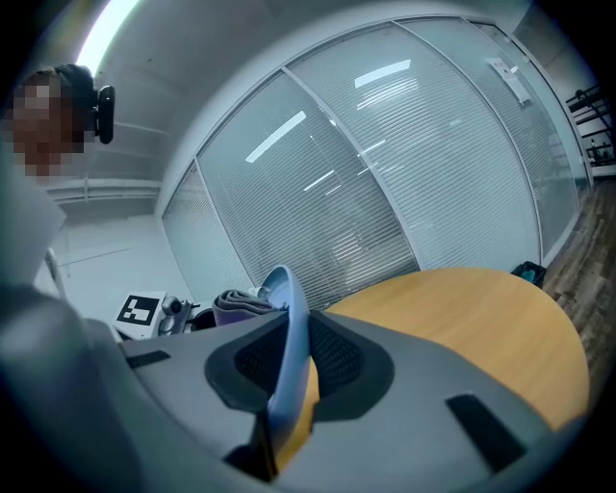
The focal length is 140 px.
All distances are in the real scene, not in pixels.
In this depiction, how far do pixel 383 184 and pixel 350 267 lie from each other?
49.7 cm

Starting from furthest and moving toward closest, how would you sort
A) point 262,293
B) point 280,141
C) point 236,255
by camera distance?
1. point 236,255
2. point 280,141
3. point 262,293

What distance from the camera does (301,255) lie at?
92.0cm

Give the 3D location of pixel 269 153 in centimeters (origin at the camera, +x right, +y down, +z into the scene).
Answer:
(-25.5, -59.1, 86.5)

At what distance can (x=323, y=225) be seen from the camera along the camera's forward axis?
843 mm

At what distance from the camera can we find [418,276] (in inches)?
22.78

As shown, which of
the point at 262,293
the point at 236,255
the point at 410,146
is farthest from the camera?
the point at 236,255

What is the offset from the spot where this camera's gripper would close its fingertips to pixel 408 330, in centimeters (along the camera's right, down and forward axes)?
(31.6, 21.8, 24.2)

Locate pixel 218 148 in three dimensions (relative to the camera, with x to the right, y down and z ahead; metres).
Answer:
(-0.744, -0.787, 0.989)

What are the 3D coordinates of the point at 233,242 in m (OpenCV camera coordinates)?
(-0.590, 0.001, 1.087)

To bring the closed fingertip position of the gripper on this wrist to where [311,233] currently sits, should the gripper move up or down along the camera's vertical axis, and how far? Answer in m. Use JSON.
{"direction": "up", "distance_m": 0.105}

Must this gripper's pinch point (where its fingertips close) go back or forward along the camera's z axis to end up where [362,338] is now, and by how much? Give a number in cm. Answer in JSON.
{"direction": "back", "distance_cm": 4.5}

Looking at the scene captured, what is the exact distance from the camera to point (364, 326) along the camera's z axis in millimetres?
70

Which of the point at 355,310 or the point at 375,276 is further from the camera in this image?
the point at 375,276

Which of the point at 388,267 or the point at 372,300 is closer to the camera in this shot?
the point at 372,300

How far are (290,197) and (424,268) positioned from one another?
897 mm

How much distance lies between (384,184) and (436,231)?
0.390 meters

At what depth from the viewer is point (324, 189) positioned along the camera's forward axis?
80.2 centimetres

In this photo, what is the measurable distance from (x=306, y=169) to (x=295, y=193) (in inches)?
6.02

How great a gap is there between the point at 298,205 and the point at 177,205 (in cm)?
147.8

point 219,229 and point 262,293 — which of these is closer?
point 262,293

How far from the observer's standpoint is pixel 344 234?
81.5 centimetres

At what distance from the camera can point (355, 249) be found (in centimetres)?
80.9

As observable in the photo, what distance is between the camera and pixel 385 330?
6.5cm

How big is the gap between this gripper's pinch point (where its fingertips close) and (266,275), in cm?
99.6

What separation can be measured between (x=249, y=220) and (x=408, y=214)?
100.8 cm

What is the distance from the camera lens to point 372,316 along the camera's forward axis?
519 millimetres
